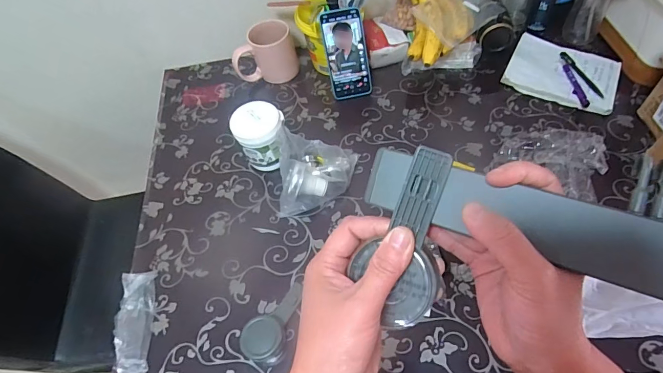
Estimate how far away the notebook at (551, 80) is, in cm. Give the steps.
Edge pixels: (510, 58), (616, 92)
True span across the line of sight ≈ 22.8 cm
Apparent span = √((616 − 510)² + (92 − 58)²) = 111 px
Focal length ≈ 390 px
Distance = focal length × true span / apparent span = 390 × 22.8 / 111 = 80.1 cm
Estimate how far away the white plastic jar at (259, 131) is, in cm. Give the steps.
Edge pixels: (259, 100), (260, 171)
True span across the line of sight ≈ 12.7 cm
Apparent span = √((260 − 259)² + (171 − 100)²) = 71 px
Distance = focal length × true span / apparent span = 390 × 12.7 / 71 = 69.8 cm
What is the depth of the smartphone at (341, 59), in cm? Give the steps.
Edge pixels: (338, 9), (353, 98)
True span across the line of sight ≈ 17.9 cm
Apparent span = √((353 − 338)² + (98 − 9)²) = 90 px
Distance = focal length × true span / apparent span = 390 × 17.9 / 90 = 77.6 cm
